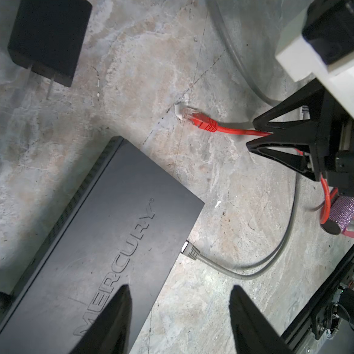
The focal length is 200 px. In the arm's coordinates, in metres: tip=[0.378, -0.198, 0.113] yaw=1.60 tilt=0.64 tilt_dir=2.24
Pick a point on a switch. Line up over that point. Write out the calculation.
Switch: pixel (98, 242)
Going straight down, the gripper lands at: (125, 237)
Offset right in the picture ≈ -0.020 m
Offset up in the picture ≈ 0.001 m
Picture right, in the arm's axes = (cos(yaw), sin(yaw)) = (cos(1.60), sin(1.60)) = (-0.029, 1.000)
Picture up, in the arm's axes = (-sin(yaw), cos(yaw)) = (-1.000, -0.029)
Move = offset right · picture right + offset up · picture up = -0.020 · (-0.029, 1.000) + 0.001 · (-1.000, -0.029) = (0.000, -0.020) m
Target = tip + move = (0.378, -0.198) + (0.000, -0.020) = (0.378, -0.218) m
Length of the move = √(0.000² + (-0.020)²) = 0.02000 m
Lined up to begin with (within 0.02 m)? 0.02000 ≥ 0.02, so no
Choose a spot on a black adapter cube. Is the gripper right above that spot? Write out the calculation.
Black adapter cube: pixel (49, 35)
Going straight down, the gripper lands at: (125, 237)
Offset right in the picture ≈ -0.044 m
Offset up in the picture ≈ 0.127 m
Picture right, in the arm's axes = (cos(yaw), sin(yaw)) = (cos(1.60), sin(1.60)) = (-0.029, 1.000)
Picture up, in the arm's axes = (-sin(yaw), cos(yaw)) = (-1.000, -0.029)
Move = offset right · picture right + offset up · picture up = -0.044 · (-0.029, 1.000) + 0.127 · (-1.000, -0.029) = (-0.126, -0.048) m
Target = tip + move = (0.378, -0.198) + (-0.126, -0.048) = (0.252, -0.246) m
Length of the move = √((-0.126)² + (-0.048)²) = 0.135 m
Lined up (within 0.02 m)? 0.135 ≥ 0.02, so no
